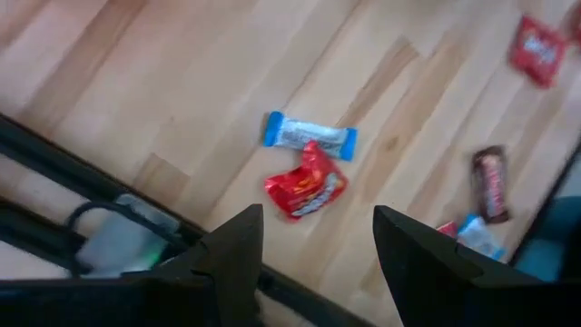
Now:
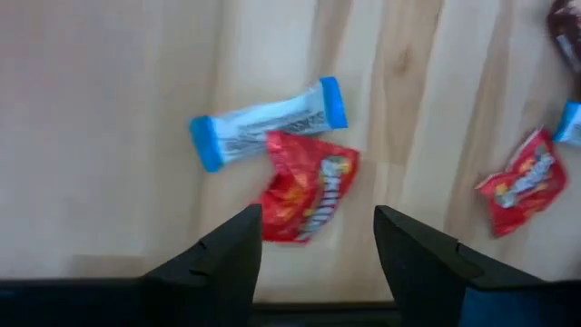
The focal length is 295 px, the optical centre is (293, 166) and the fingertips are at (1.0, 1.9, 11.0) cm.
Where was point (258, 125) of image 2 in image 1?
[307, 132]
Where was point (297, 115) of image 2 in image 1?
[329, 138]
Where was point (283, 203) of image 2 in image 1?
[299, 183]
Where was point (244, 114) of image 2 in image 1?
[302, 123]
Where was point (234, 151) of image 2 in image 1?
[285, 140]
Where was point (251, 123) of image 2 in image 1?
[304, 129]
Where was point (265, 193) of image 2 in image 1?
[289, 173]
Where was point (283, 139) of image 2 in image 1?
[315, 148]
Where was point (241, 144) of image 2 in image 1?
[292, 138]
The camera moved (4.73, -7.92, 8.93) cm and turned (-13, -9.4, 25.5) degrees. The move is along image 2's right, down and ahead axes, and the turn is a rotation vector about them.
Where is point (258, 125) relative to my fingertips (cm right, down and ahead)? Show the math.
Match in image 1: (307, 132)
Lens distortion: small
Corrected for the turn = (307, 132) rotated by (13, 9.4, -25.5) degrees = (324, 48)
Shift in y = 48 − 125 = -77 px
Pixels from centre = 48 − 166 = -118 px
Depth = (focal length × move down − pixels from centre × move ahead) ÷ shift = (295 × (-7.92) − (-118) × 8.93) ÷ (-77) = (-2336.4 − (-1053.74)) ÷ (-77) = -1282.66 ÷ (-77) = 16.7 cm
Right of the camera = (x − centre x) × depth ÷ focal length = (258 − 293) × 16.7 ÷ 295 = -2.0 cm
Down from the camera = (y − centre y) × depth ÷ focal length = (125 − 166) × 16.7 ÷ 295 = -2.3 cm
From the fingertips = (right, down, depth) − fingertips = (-2.0, -2.3, 16.7) − (1.0, 1.9, 11.0) = (-3.0, -4.2, 5.7) cm
Between the fingers? no
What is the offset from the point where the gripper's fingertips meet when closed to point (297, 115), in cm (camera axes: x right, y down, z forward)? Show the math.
Match in image 1: (329, 138)
Lens distortion: small
Corrected for the turn = (329, 138) rotated by (13, 9.4, -25.5) degrees = (349, 42)
Shift in y = 42 − 115 = -73 px
Pixels from centre = 42 − 166 = -124 px
Depth = (focal length × move down − pixels from centre × move ahead) ÷ shift = (295 × (-7.92) − (-124) × 8.93) ÷ (-73) = (-2336.4 − (-1107.32)) ÷ (-73) = -1229.08 ÷ (-73) = 16.8 cm
Right of the camera = (x − centre x) × depth ÷ focal length = (297 − 293) × 16.8 ÷ 295 = 0.2 cm
Down from the camera = (y − centre y) × depth ÷ focal length = (115 − 166) × 16.8 ÷ 295 = -2.9 cm
From the fingertips = (right, down, depth) − fingertips = (0.2, -2.9, 16.8) − (1.0, 1.9, 11.0) = (-0.8, -4.8, 5.8) cm
Between the fingers? no
